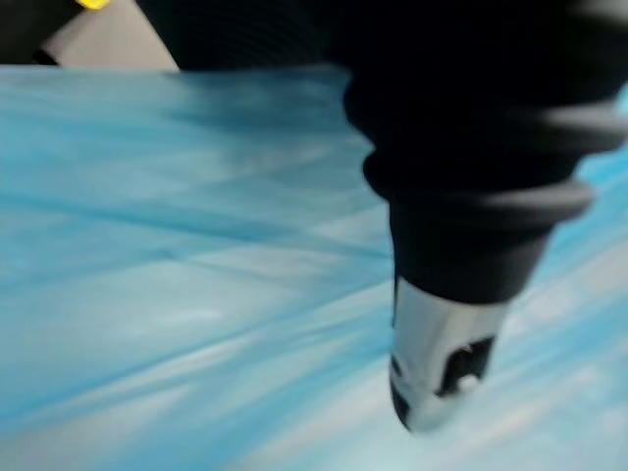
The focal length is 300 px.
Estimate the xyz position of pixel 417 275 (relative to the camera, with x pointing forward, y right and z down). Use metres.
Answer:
(0.071, 0.022, 0.007)

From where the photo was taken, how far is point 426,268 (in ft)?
0.222

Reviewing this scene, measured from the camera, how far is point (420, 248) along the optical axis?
66 millimetres

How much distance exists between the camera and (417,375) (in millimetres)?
124

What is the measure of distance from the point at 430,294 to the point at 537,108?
0.042 metres

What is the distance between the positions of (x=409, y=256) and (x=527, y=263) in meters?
0.023

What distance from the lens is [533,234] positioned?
2.23 inches

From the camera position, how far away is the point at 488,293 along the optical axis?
6.6cm

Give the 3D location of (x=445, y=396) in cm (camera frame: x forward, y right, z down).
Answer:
(12.6, 5.1, 6.4)

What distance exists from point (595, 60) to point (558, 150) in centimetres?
1.3

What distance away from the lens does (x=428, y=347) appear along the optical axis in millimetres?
112

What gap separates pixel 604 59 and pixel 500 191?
0.022 m

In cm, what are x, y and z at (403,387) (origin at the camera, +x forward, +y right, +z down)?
(13.5, 3.6, 6.4)

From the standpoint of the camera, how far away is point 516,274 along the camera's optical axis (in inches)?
2.47

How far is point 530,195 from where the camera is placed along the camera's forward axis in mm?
51

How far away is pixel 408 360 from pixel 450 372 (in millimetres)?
16

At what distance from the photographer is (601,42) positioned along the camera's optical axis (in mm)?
42
